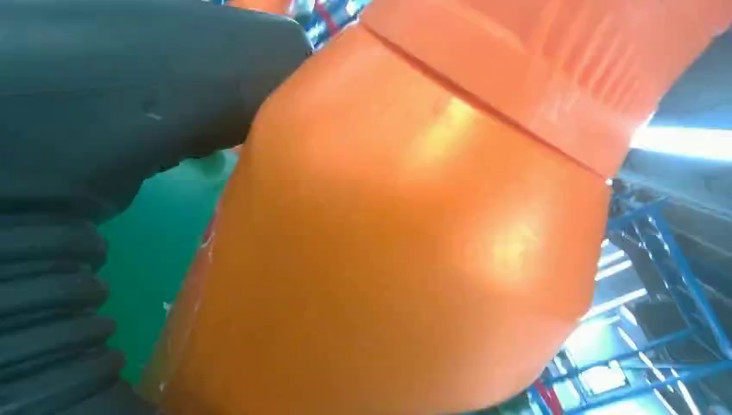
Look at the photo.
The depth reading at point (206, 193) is 58.7 cm.
